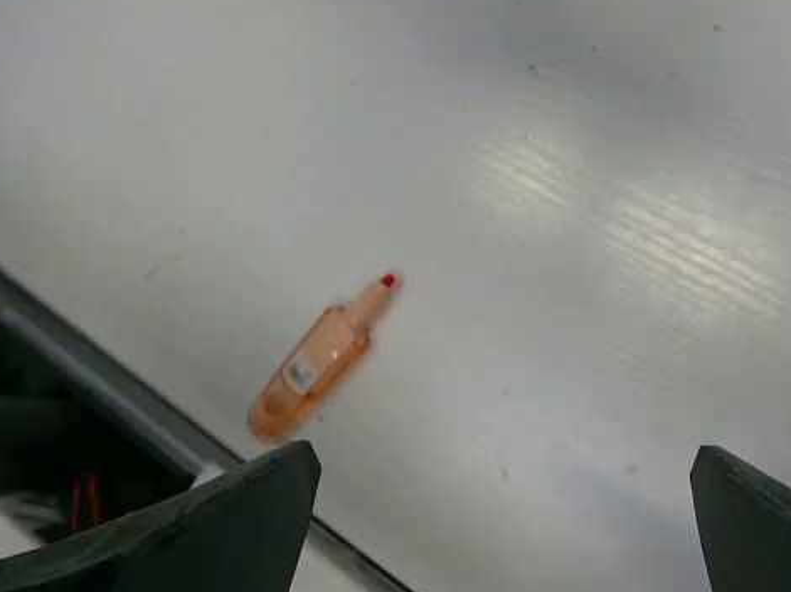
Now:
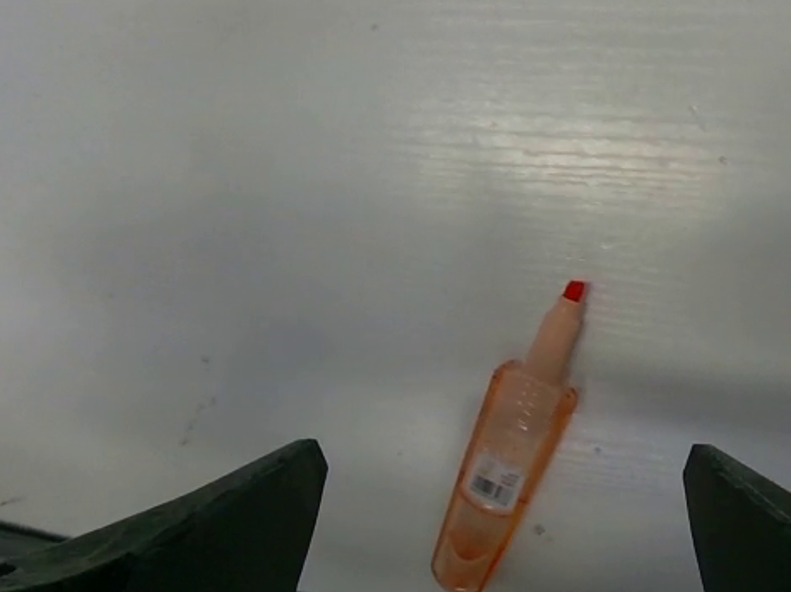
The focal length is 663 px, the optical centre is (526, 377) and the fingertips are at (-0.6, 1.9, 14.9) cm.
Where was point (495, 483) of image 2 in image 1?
[300, 373]
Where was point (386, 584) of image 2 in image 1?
[216, 410]
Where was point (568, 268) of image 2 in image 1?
[394, 262]
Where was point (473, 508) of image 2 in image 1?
[283, 385]
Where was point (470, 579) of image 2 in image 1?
[266, 430]
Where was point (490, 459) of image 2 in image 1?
[302, 358]
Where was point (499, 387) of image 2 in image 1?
[324, 319]
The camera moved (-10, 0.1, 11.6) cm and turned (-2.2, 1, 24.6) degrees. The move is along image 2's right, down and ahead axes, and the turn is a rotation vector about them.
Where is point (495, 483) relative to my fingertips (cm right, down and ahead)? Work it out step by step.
In image 1: (300, 373)
Lens distortion: small
Corrected for the turn = (300, 373) rotated by (2.2, -1, -24.6) degrees = (301, 446)
Shift in x = 301 - 495 = -194 px
Pixels from centre = 301 - 526 = -225 px
Depth = (focal length × move right - pixels from centre × move ahead) / shift = (663 × (-10) - (-225) × 11.6) / (-194) = (-6630 - (-2610)) / (-194) = -4020 / (-194) = 20.7 cm
Right of the camera = (x - centre x) × depth / focal length = (495 - 526) × 20.7 / 663 = -1.0 cm
Down from the camera = (y - centre y) × depth / focal length = (483 - 377) × 20.7 / 663 = 3.3 cm
Offset = (right, down, depth) - fingertips = (-1.0, 3.3, 20.7) - (-0.6, 1.9, 14.9) = (-0.4, 1.4, 5.8) cm
Is that point where the fingertips would close? no
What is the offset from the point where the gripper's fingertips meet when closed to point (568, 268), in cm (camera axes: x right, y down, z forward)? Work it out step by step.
In image 1: (394, 262)
Lens distortion: small
Corrected for the turn = (394, 262) rotated by (2.2, -1, -24.6) degrees = (340, 305)
Shift in x = 340 - 568 = -228 px
Pixels from centre = 340 - 526 = -186 px
Depth = (focal length × move right - pixels from centre × move ahead) / shift = (663 × (-10) - (-186) × 11.6) / (-228) = (-6630 - (-2157.6)) / (-228) = -4472.4 / (-228) = 19.6 cm
Right of the camera = (x - centre x) × depth / focal length = (568 - 526) × 19.6 / 663 = 1.2 cm
Down from the camera = (y - centre y) × depth / focal length = (268 - 377) × 19.6 / 663 = -3.2 cm
Offset = (right, down, depth) - fingertips = (1.2, -3.2, 19.6) - (-0.6, 1.9, 14.9) = (1.8, -5.1, 4.7) cm
Is that point where the fingertips would close? no
